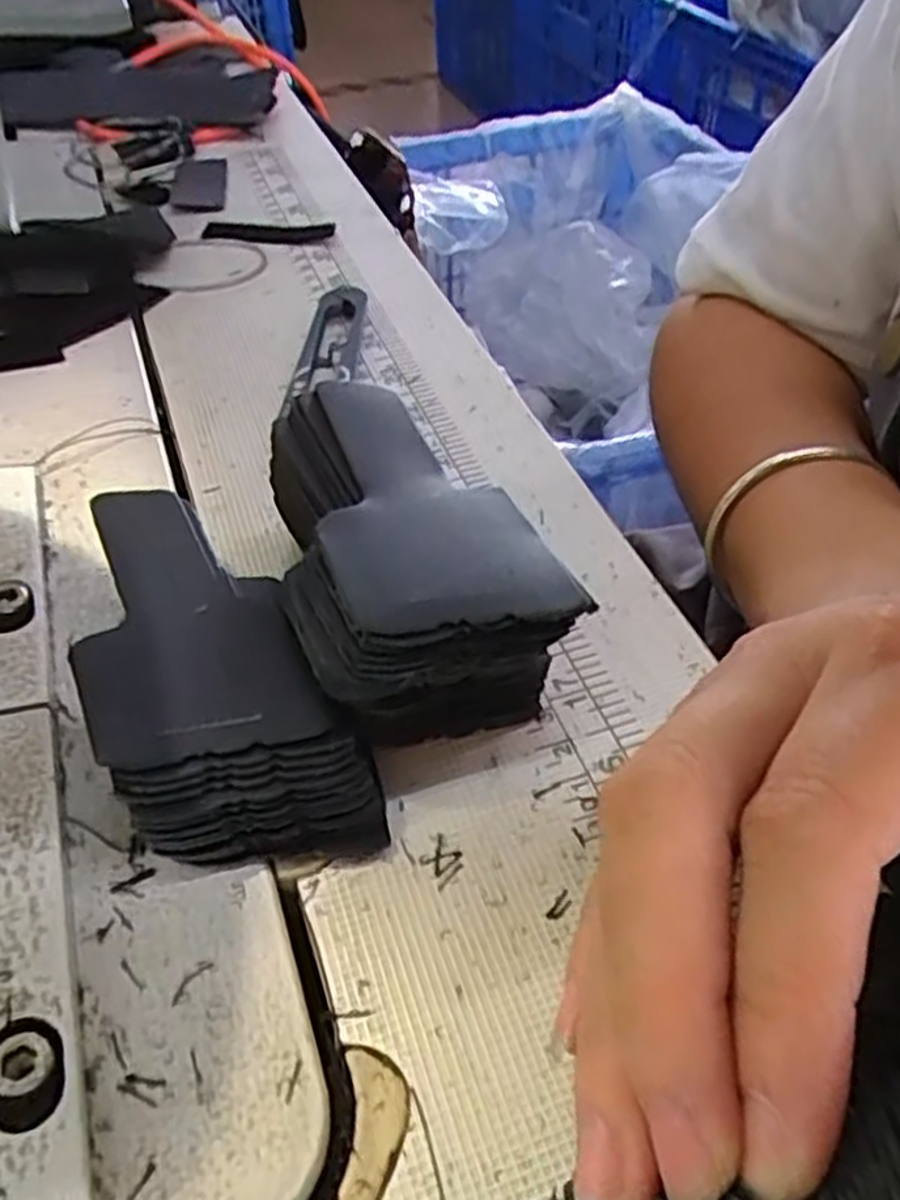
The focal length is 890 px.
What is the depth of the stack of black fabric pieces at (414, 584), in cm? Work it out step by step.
Opposite edges: (274, 423), (537, 712)
Actual size ≈ 9.6 cm
Apparent size = √((537 - 274)² + (712 - 423)²) = 391 px
Distance from the camera = focal length · actual size / apparent size = 890 · 9.6 / 391 = 21.9 cm
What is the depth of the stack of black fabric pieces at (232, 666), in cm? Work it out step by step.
Opposite edges: (98, 495), (293, 856)
Actual size ≈ 9.4 cm
Apparent size = √((293 - 98)² + (856 - 495)²) = 410 px
Distance from the camera = focal length · actual size / apparent size = 890 · 9.4 / 410 = 20.4 cm
